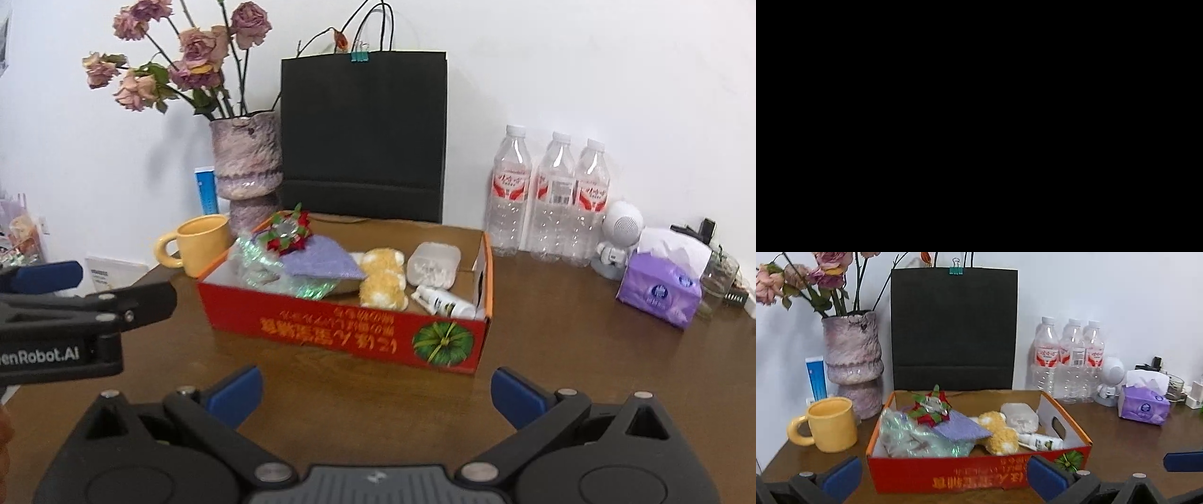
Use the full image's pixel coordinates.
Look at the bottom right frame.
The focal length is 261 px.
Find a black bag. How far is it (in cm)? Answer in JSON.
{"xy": [954, 327], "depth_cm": 49.8}
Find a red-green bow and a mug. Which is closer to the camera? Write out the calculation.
Red-green bow: pixel (932, 408), depth ~ 39.0 cm
Mug: pixel (833, 424), depth ~ 43.5 cm
Comparison: 39.0 < 43.5
Closer: red-green bow
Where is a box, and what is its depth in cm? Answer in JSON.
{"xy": [979, 475], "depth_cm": 34.5}
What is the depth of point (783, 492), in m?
0.08
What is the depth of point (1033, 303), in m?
0.59
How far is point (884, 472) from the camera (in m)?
0.34
